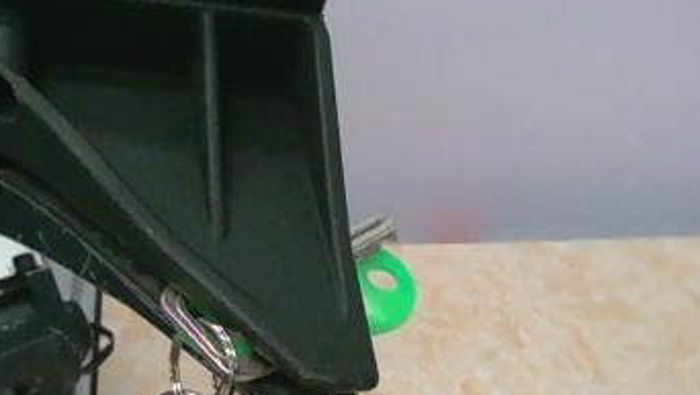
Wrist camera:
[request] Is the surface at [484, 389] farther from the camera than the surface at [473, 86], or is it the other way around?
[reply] The surface at [473, 86], by depth.
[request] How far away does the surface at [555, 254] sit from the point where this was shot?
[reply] Approximately 818 mm.
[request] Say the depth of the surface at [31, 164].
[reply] Looks like 158 mm.
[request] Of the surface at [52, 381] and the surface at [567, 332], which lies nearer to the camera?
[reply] That's the surface at [52, 381].
